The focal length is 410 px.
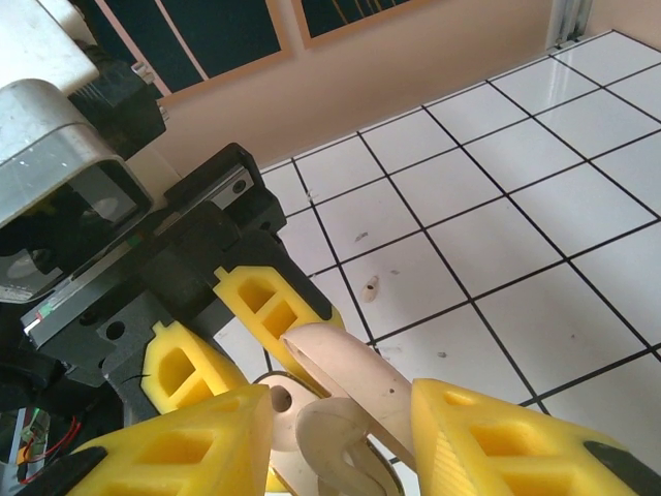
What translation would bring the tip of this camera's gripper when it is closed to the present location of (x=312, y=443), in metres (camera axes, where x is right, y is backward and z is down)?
(-0.006, -0.007, 0.013)

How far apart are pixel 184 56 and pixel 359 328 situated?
1.321 feet

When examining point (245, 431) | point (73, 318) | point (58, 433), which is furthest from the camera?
point (58, 433)

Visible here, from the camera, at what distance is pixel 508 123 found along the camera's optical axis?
0.518 meters

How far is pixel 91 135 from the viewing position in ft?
0.279

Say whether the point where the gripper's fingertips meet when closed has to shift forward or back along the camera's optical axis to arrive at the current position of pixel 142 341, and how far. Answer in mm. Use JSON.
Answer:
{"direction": "forward", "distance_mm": 32}

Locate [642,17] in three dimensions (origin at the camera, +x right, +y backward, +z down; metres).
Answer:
(0.417, -0.541, -0.314)

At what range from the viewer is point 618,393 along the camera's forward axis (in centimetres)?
30.8

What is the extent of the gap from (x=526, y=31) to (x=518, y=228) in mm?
406

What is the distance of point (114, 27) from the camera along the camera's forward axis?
46.7 cm

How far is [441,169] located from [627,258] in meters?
0.214

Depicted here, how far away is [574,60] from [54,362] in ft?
2.335

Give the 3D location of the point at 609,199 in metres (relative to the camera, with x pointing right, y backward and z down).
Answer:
(0.287, -0.414, -0.054)

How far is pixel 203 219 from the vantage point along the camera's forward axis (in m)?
0.129

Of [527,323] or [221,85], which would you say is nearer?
[527,323]

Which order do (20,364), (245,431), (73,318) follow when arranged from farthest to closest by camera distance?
(20,364)
(73,318)
(245,431)

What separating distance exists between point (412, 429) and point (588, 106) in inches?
21.94

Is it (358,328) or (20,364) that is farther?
(358,328)

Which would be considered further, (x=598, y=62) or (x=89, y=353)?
(x=598, y=62)

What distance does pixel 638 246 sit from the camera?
0.376 meters

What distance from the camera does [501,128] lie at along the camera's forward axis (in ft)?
1.691

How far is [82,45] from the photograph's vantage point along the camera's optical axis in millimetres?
93

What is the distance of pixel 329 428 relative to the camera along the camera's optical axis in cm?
9.9

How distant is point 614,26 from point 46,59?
0.740m

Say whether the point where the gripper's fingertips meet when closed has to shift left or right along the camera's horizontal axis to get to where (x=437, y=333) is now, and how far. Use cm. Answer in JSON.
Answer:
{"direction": "right", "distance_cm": 9.6}

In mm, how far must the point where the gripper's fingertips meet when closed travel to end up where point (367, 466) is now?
24

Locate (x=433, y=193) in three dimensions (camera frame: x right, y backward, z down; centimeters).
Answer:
(12.0, -47.6, -6.8)
